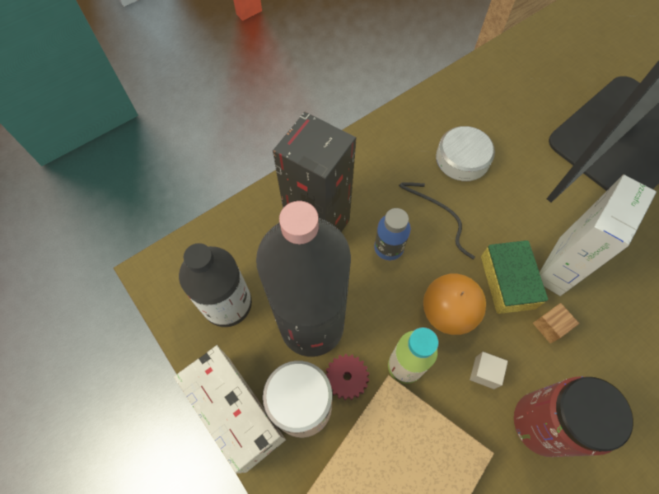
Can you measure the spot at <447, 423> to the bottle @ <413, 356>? 119 millimetres.
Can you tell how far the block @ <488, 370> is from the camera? 600 millimetres.
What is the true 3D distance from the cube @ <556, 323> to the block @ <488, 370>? 113 millimetres.
